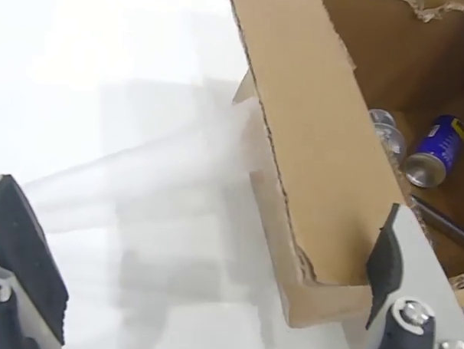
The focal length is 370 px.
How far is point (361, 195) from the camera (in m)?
0.147
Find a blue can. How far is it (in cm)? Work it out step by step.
Location: (438, 151)
Endpoints: (414, 184), (460, 120)
Apparent size = √((460 - 414)² + (184 - 120)²) = 79 px
True size ≈ 8.9 cm
Depth = focal length × true size / apparent size = 370 × 8.9 / 79 = 41.7 cm
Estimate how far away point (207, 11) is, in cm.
46.0
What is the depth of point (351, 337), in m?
0.313
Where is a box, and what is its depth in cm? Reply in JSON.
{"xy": [400, 8], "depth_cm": 30.8}
